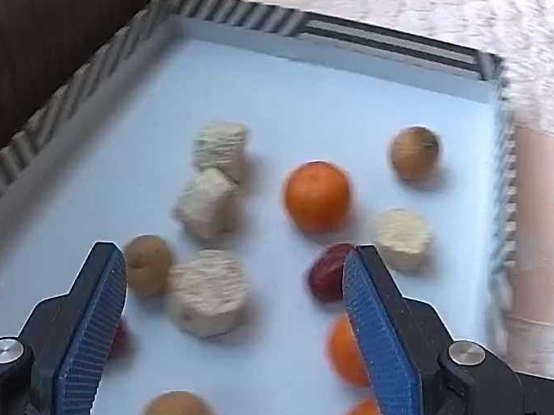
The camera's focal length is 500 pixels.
Prompt: In this photo, which edge of the red date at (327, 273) faces toward the pale round chunk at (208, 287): left or right?
Response: Left

Prompt: Suppose the red date got nudged directly away from the pale round chunk. Would it move to the left or right in the image?
Response: Right

